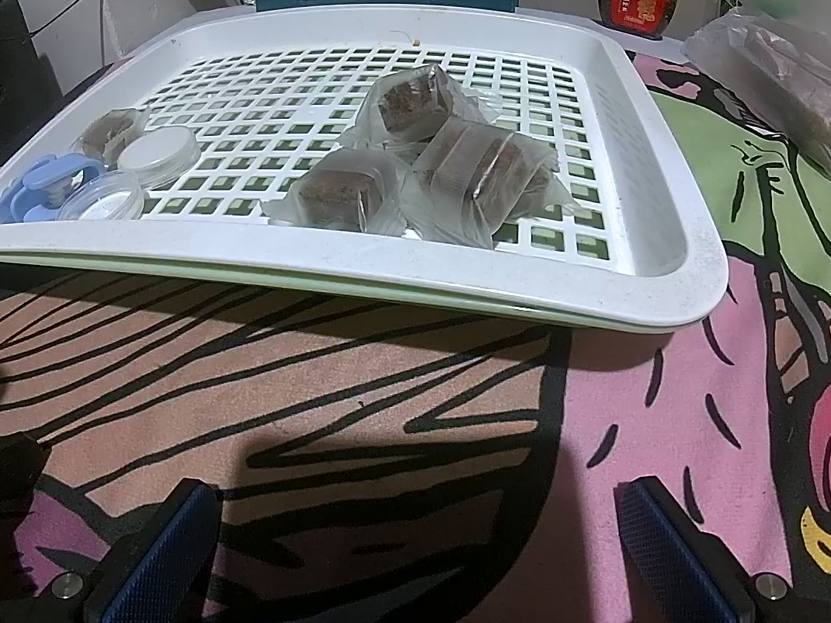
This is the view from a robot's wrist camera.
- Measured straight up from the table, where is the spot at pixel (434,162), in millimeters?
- around 40 millimetres
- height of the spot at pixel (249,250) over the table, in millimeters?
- around 38 millimetres
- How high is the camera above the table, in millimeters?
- around 114 millimetres
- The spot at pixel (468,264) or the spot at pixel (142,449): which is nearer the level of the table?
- the spot at pixel (142,449)
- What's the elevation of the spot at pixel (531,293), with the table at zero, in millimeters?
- around 35 millimetres
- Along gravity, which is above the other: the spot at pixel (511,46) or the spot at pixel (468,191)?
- the spot at pixel (468,191)
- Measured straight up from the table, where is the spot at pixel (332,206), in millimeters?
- around 24 millimetres
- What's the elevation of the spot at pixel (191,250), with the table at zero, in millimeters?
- around 38 millimetres
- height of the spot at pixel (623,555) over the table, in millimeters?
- around 0 millimetres
